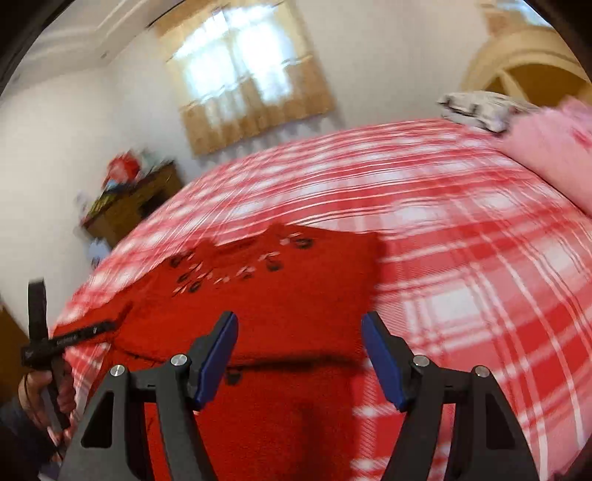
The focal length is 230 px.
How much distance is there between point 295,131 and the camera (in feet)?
6.240

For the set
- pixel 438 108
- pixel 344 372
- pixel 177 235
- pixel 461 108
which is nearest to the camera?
pixel 344 372

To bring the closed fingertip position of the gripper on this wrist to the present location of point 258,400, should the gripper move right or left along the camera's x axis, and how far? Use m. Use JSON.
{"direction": "left", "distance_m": 0.031}

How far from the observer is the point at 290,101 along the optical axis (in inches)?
65.88

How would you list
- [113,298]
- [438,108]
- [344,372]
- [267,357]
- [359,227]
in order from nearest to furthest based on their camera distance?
[344,372] < [267,357] < [359,227] < [113,298] < [438,108]

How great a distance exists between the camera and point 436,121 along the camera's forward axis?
31.46 inches

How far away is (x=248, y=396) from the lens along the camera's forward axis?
0.488ft

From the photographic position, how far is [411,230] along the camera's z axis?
0.846 ft

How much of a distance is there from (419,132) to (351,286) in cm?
77.7

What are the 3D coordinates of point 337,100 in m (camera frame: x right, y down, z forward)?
(0.345, -1.350, 1.658)

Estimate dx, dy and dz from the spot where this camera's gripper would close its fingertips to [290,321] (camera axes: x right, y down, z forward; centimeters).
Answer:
(-0.8, 2.4, 6.6)

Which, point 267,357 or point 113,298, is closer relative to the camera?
point 267,357

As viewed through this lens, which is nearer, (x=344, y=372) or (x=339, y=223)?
(x=344, y=372)

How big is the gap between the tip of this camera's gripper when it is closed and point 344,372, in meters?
0.061

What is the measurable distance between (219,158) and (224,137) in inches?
10.53

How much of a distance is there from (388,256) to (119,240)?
203.8 cm

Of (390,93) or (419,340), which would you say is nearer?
(419,340)

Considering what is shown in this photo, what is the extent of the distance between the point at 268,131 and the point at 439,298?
2171 millimetres

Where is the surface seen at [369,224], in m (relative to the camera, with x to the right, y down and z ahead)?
(0.098, -0.040, 0.299)

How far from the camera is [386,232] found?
0.270 metres

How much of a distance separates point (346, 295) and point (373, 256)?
5.9 centimetres

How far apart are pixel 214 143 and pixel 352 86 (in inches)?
56.50

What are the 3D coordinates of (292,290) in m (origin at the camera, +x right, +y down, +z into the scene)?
(-0.006, 0.038, 0.228)

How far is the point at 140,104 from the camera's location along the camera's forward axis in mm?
1715

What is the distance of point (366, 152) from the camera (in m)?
0.588

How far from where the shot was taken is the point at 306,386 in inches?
5.56

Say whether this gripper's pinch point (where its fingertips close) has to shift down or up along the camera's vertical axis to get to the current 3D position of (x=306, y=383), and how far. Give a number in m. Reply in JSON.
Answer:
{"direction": "down", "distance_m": 0.057}
